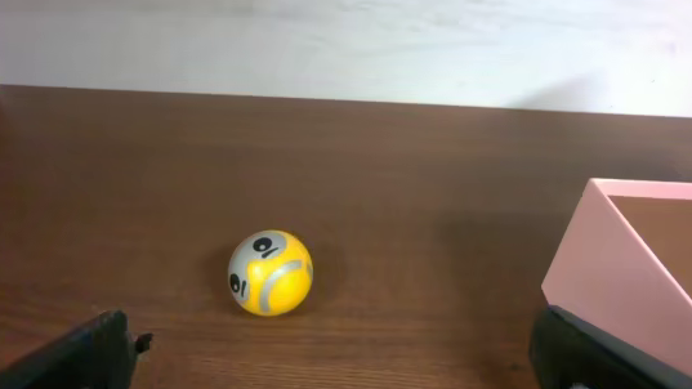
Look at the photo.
> The spot at pixel (455, 155) nearer to the lens than the spot at pixel (111, 278)? Return a boolean.
False
> What's the distance from my viewpoint to the spot at pixel (383, 263) (cm)? Just the number.
34.8
> Which is the more faraway one, the spot at pixel (443, 374) or the spot at pixel (380, 84)?
spot at pixel (380, 84)
> Estimate depth: the spot at pixel (673, 186). Report lengths in cm. Just the number.
27.3
> The spot at pixel (54, 289) and the spot at pixel (455, 155): distance (cm)? Just the number.
41.3
> Range to the spot at pixel (54, 289) (cm)? Just the number.
31.1
> From the spot at pixel (111, 278), how far is the spot at pixel (673, 186) (cm)? Just the number.
40.4
